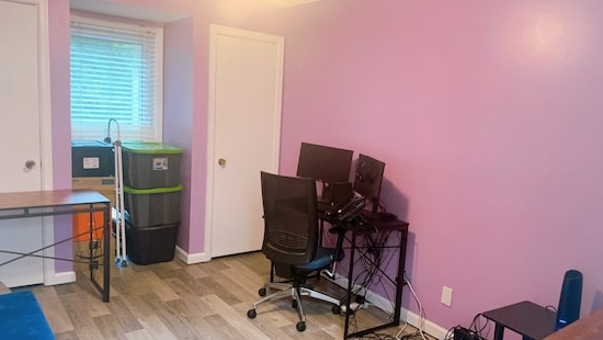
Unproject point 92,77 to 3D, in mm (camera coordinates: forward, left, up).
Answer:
(4310, 1962, 871)

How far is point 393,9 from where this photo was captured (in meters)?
3.28

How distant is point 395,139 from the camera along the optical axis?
131 inches

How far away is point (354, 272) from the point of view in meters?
3.75

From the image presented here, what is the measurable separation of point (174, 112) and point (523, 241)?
3278 millimetres

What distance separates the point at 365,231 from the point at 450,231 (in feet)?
1.85

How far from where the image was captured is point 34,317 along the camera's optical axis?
7.59 ft

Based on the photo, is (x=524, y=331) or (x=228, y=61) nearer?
(x=524, y=331)

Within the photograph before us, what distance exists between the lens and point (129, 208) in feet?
13.4

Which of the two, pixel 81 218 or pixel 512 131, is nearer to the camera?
pixel 512 131

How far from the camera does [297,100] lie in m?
4.30

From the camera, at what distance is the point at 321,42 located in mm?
3985

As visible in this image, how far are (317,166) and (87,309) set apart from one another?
6.52ft

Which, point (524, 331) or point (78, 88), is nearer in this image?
point (524, 331)

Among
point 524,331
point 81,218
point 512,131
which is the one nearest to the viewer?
point 524,331

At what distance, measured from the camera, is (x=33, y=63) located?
3.34 metres

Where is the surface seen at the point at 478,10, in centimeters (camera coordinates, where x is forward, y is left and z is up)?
(271, -109, 98)

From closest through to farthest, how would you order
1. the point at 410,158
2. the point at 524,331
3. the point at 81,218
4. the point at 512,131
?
the point at 524,331
the point at 512,131
the point at 410,158
the point at 81,218

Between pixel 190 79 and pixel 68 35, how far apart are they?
99 cm

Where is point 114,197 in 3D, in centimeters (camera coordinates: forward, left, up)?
(442, 181, -27)

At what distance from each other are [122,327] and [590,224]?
285 cm

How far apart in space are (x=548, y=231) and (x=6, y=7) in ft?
12.4

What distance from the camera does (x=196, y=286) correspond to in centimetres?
371
